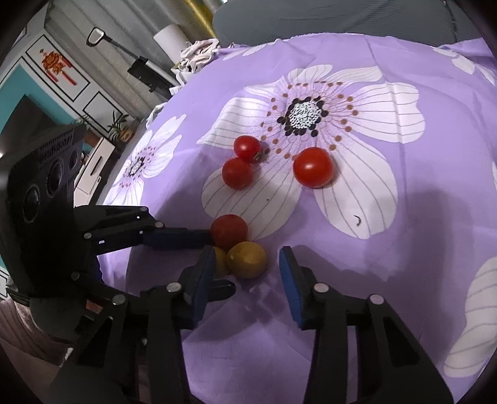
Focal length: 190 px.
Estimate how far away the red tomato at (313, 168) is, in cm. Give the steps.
Real size: about 3.0 cm
Edges: (307, 148), (319, 187)
Apparent size = sqrt((319 - 307)^2 + (187 - 148)^2) = 41 px
Depth = focal length * real size / apparent size = 190 * 3.0 / 41 = 13.9 cm
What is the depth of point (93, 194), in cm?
149.6
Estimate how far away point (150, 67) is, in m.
0.930
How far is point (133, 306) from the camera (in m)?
0.064
